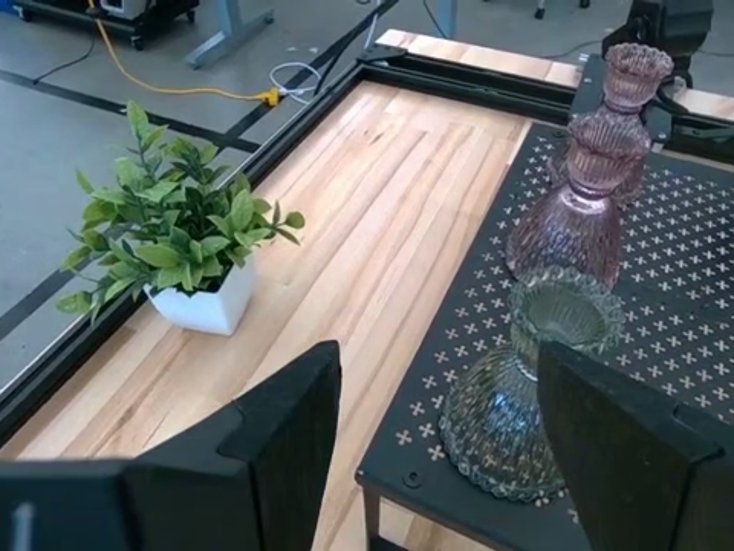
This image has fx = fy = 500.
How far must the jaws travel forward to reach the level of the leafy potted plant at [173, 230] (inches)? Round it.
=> about 9 in
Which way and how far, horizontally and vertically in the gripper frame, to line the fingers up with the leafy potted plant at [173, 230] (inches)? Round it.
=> 6 in left / 1 in down
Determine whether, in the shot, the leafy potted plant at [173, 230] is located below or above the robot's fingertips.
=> above
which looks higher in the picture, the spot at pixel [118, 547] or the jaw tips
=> the jaw tips
